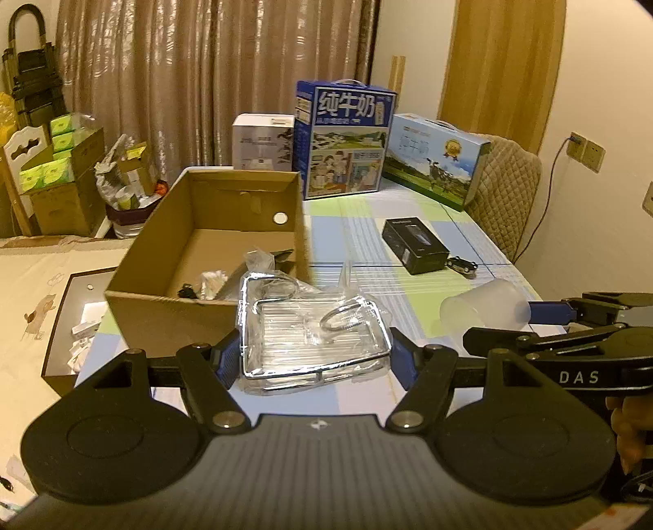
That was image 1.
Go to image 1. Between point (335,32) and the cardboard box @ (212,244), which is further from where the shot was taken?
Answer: point (335,32)
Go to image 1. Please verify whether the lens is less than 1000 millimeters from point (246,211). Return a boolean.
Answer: true
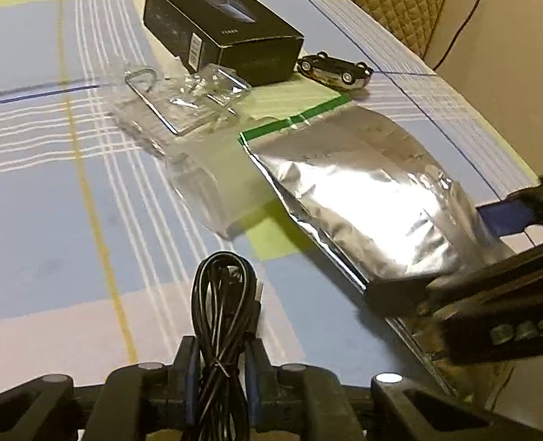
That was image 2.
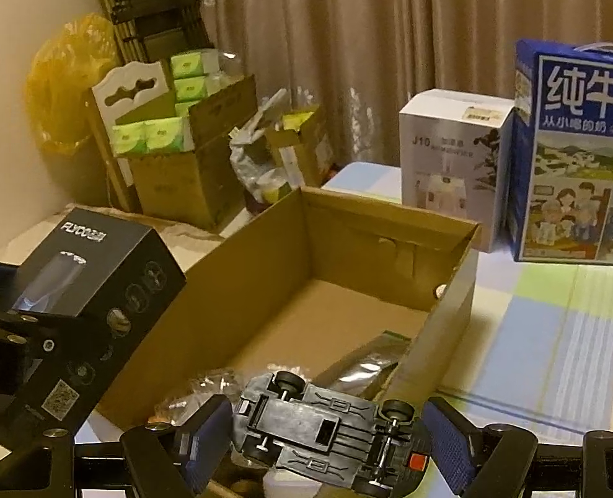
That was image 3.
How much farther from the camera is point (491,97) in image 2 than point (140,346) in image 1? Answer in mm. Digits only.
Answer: 590
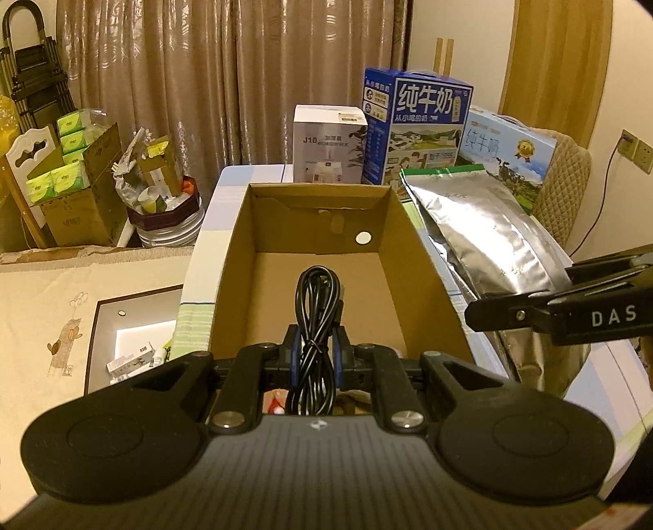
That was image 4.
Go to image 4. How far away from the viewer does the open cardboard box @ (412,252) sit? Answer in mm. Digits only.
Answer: 358
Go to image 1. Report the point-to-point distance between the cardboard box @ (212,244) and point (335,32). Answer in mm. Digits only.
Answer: 1393
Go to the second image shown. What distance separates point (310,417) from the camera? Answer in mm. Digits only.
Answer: 80
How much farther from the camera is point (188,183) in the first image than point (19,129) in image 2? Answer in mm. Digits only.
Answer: 272
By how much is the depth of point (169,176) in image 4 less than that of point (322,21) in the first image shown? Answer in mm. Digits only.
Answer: 250
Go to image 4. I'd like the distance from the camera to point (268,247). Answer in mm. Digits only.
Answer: 489
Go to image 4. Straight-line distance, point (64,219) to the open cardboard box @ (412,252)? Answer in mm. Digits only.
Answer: 1130
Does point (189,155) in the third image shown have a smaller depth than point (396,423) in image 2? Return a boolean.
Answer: false
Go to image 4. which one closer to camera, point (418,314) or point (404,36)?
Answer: point (418,314)
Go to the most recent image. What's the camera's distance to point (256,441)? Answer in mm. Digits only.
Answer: 53
